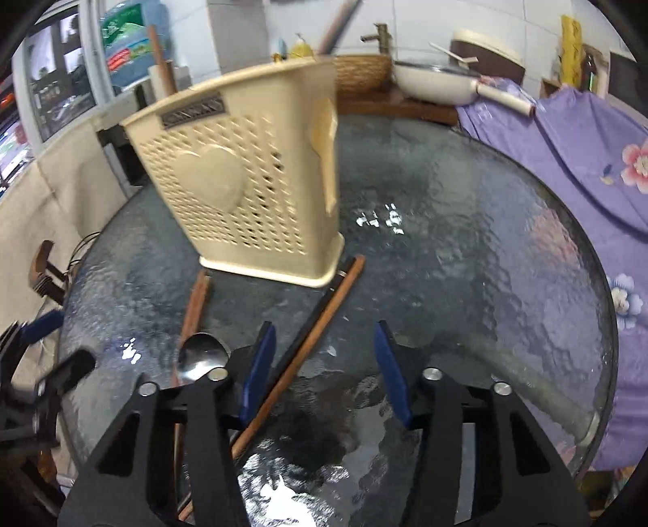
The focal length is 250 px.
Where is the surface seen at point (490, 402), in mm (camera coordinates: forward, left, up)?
(59, -55, -47)

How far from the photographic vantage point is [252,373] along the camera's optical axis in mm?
79

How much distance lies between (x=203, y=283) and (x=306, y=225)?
11.7 cm

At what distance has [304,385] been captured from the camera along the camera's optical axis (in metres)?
0.15

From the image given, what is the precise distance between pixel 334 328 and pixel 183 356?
111mm

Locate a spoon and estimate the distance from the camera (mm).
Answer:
[201,357], 144 mm

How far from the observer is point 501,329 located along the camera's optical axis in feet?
0.50

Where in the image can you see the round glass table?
(466, 227)

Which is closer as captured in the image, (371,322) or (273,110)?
(273,110)

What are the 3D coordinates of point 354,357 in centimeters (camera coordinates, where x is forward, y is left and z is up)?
(15.7, -2.0, -6.4)

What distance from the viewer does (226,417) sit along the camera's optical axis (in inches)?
2.42

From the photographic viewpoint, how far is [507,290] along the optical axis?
0.569 ft

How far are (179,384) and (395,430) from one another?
153mm

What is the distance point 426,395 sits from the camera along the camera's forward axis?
68 mm

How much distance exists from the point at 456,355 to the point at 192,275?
240 mm

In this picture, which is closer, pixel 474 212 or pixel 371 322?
pixel 371 322

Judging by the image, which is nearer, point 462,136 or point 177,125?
point 177,125

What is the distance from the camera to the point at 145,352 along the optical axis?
0.17 m

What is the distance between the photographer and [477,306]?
0.553 feet

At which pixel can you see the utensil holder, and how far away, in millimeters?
(243, 178), 133 millimeters
